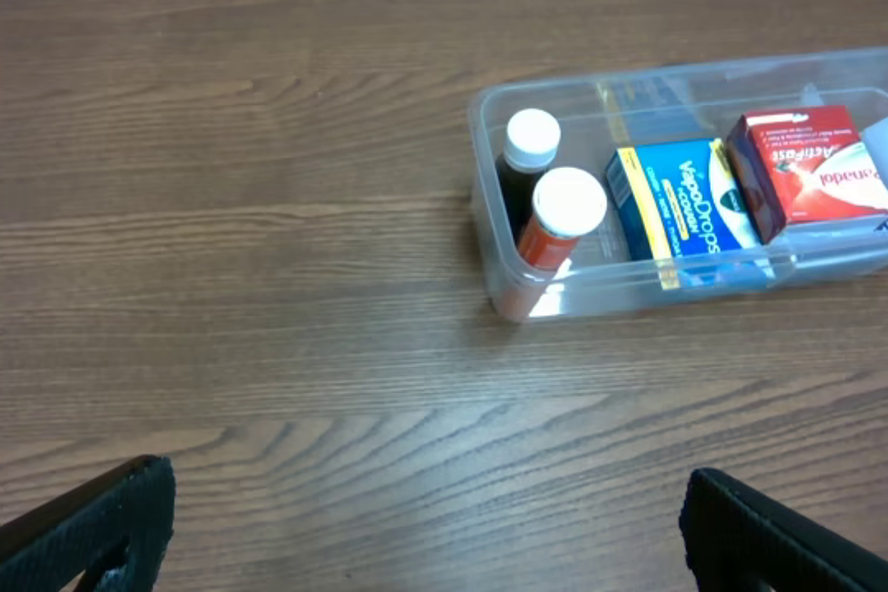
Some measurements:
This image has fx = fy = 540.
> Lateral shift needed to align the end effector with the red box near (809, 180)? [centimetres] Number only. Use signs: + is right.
24.5
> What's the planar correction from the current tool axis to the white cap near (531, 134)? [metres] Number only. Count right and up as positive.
(0.057, 0.024)
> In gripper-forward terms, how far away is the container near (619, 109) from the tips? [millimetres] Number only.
302
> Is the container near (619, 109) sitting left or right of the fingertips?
right
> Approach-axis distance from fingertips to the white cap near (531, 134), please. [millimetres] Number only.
229
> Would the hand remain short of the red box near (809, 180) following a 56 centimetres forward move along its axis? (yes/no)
No.
